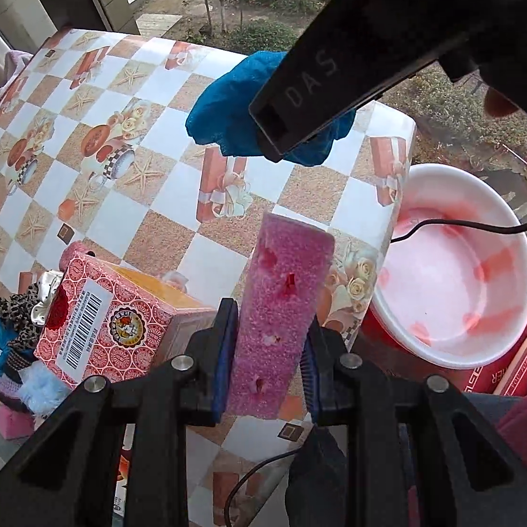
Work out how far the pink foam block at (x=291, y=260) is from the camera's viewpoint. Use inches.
3.3 inches from the camera.
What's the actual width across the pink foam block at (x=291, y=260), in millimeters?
Maybe 22 millimeters.
